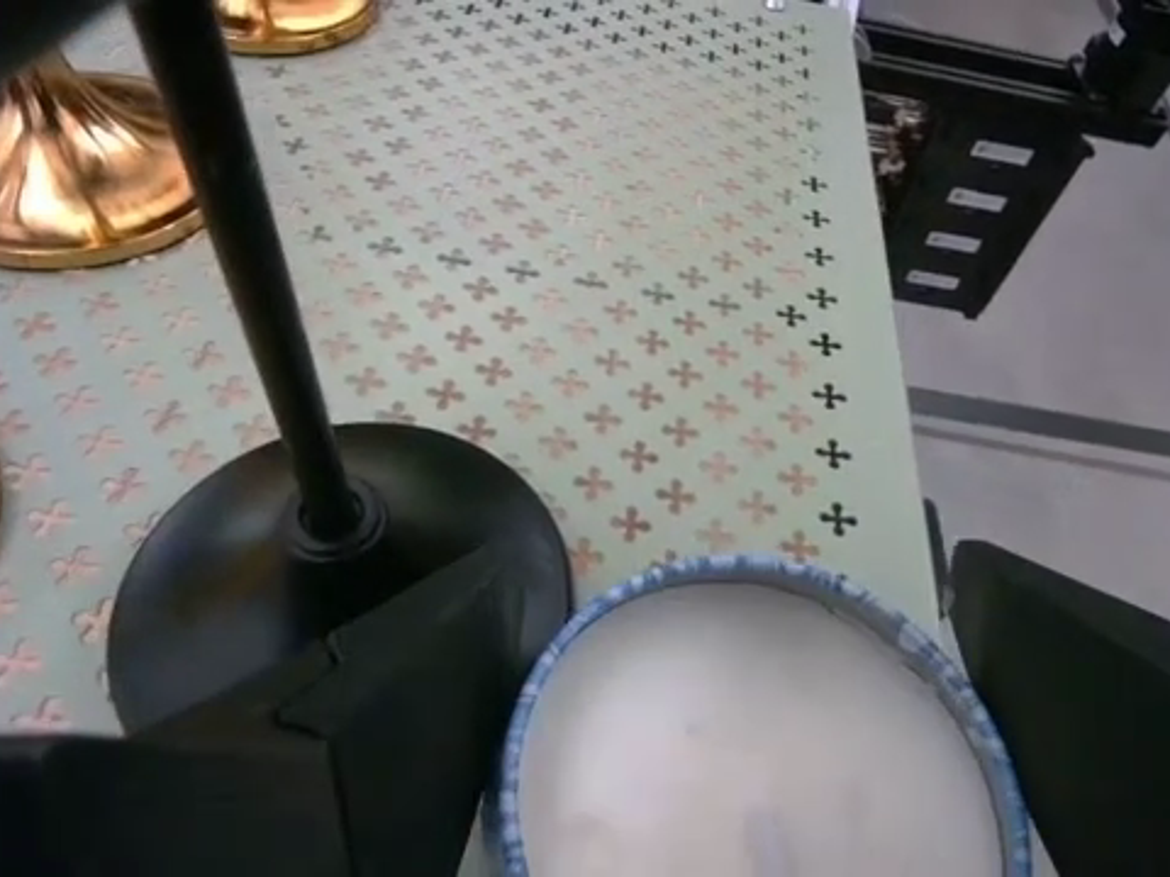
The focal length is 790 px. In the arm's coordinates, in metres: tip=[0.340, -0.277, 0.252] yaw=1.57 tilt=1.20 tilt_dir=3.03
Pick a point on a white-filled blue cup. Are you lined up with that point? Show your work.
White-filled blue cup: pixel (754, 729)
Going straight down, the gripper lands at: (744, 583)
Gap right in the picture: about 0.001 m
Gap up in the picture: about -0.021 m
Picture right, in the arm's axes = (cos(yaw), sin(yaw)) = (cos(1.57), sin(1.57)) = (0.001, 1.000)
Picture up, in the arm's axes = (-sin(yaw), cos(yaw)) = (-1.000, 0.001)
Move = gap right * picture right + gap up * picture up = 0.001 * (0.001, 1.000) + (-0.021) * (-1.000, 0.001) = (0.021, 0.001) m
Target = tip + move = (0.340, -0.277) + (0.021, 0.001) = (0.361, -0.276) m
Length of the move = sqrt(0.021^2 + 0.001^2) = 0.021 m
Lined up (within 0.02 m)? 0.021 >= 0.02, so no
